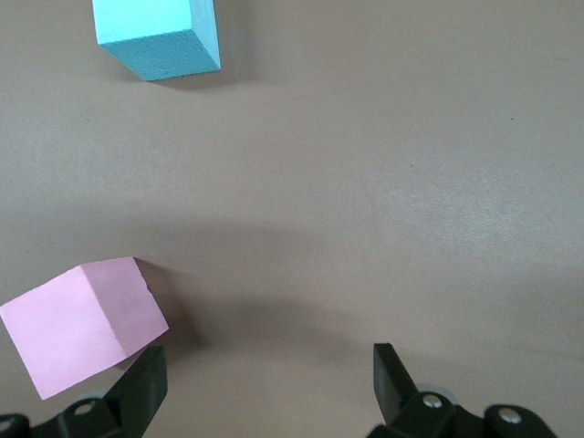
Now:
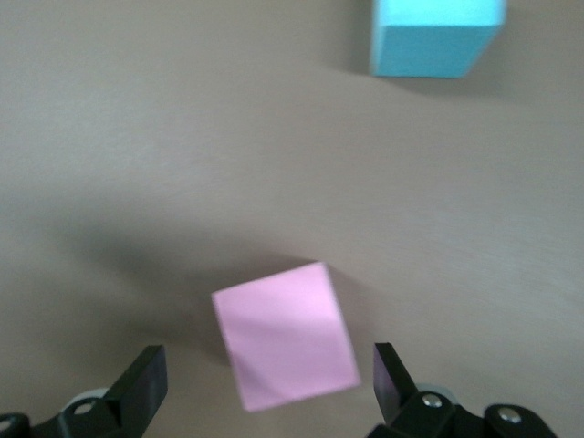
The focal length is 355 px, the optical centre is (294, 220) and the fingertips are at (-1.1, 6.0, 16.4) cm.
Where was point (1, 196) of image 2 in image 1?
out of view
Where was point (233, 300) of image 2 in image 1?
[14, 310]
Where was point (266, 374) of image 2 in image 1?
[53, 365]
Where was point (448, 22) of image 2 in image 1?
[151, 32]
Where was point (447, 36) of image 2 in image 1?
[162, 42]
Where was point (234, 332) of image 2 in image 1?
[19, 336]
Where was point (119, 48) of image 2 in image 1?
out of view
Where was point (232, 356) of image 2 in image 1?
[21, 356]
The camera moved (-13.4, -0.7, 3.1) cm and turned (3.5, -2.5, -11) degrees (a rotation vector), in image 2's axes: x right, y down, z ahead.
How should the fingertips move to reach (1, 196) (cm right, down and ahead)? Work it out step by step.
Same point in image 1: out of view, so can't triangulate
Estimated depth ≈ 26.8 cm
Right of the camera ≈ -22.4 cm
Down from the camera ≈ -1.8 cm
From the fingertips = (right, down, depth) - fingertips = (-22.4, -1.8, 26.8) - (-1.1, 6.0, 16.4) = (-21.3, -7.8, 10.4) cm
Would the fingertips close on that exact spot? no
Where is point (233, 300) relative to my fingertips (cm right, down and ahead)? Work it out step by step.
Same point in image 1: (14, 310)
Lens distortion: small
Without the rotation = (14, 310) rotated by (-3.5, 2.5, 11) degrees = (21, 277)
Parallax in x = 21 - 233 = -212 px
Pixels from centre = 21 - 294 = -273 px
Depth = (focal length · move right - pixels from centre · move ahead) / parallax = (355 · (-13.4) - (-273) · 3.1) / (-212) = (-4757 - (-846.3)) / (-212) = -3910.7 / (-212) = 18.4 cm
Right of the camera = (x - centre x) · depth / focal length = (233 - 294) · 18.4 / 355 = -3.2 cm
Down from the camera = (y - centre y) · depth / focal length = (300 - 220) · 18.4 / 355 = 4.1 cm
From the fingertips = (right, down, depth) - fingertips = (-3.2, 4.1, 18.4) - (-1.1, 6.0, 16.4) = (-2.1, -1.9, 2.0) cm
Would the fingertips close on that exact spot? no
